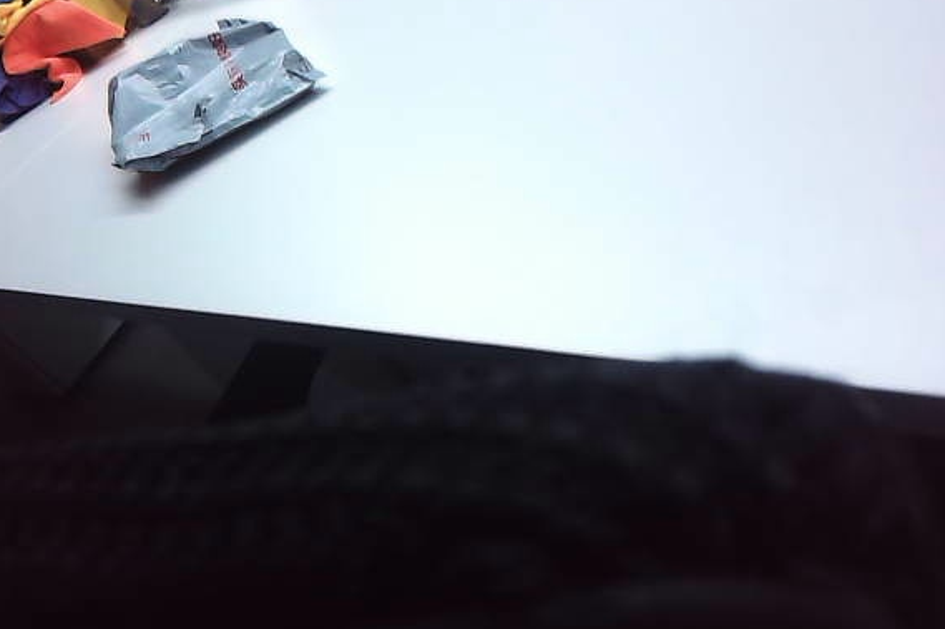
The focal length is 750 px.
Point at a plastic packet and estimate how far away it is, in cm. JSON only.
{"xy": [215, 83], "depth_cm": 82.5}
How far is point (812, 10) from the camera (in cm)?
49.3
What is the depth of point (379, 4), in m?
0.920
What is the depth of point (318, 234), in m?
0.569
